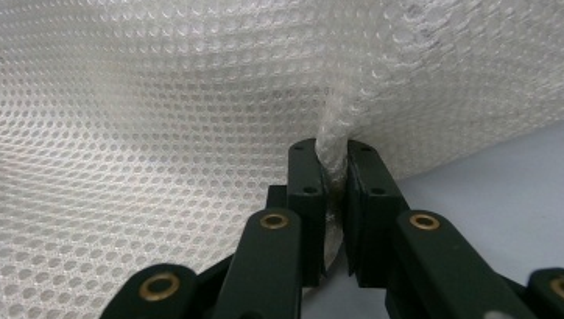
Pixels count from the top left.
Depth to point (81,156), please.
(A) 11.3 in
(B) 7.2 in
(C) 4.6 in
B

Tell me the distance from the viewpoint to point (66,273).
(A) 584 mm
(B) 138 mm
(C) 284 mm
B

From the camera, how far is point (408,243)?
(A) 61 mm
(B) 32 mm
A

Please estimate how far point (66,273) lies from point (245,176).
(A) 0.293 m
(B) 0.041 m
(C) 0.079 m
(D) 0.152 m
C

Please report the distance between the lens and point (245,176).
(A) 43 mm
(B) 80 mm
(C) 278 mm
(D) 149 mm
D

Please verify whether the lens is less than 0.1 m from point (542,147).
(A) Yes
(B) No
B

